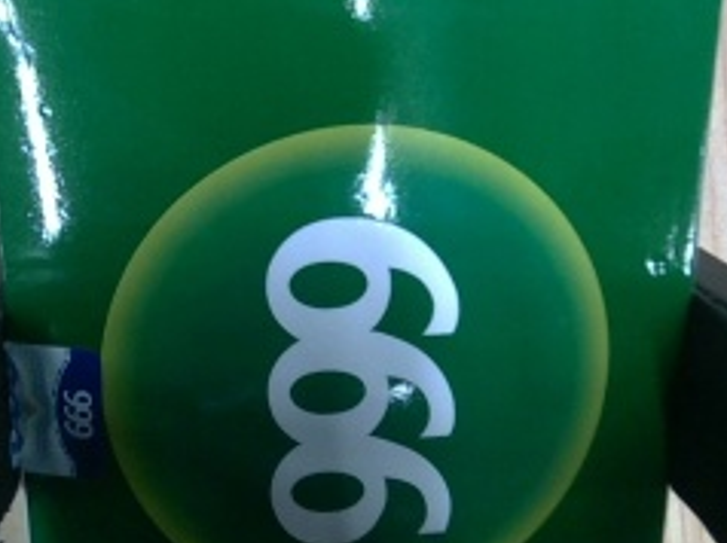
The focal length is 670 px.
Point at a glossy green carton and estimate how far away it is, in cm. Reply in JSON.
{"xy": [358, 151], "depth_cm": 6.8}
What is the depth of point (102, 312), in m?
0.073
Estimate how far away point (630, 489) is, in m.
0.078
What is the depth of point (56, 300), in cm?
7.3
